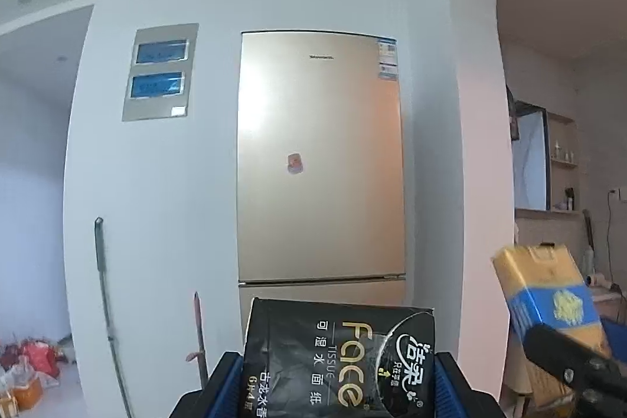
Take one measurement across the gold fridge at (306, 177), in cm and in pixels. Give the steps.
True size ≈ 51.4 cm
Edge pixels: (238, 179), (403, 175)
Size in pixels = √((403 - 238)² + (179 - 175)²) = 165 px
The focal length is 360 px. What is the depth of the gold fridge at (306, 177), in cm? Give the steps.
Depth = focal length · true size / size in pixels = 360 · 51.4 / 165 = 112.1 cm
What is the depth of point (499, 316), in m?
1.33
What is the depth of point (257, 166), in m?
1.04
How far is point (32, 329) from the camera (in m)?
2.30
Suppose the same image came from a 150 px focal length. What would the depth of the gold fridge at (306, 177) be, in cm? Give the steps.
Depth = focal length · true size / size in pixels = 150 · 51.4 / 165 = 46.7 cm
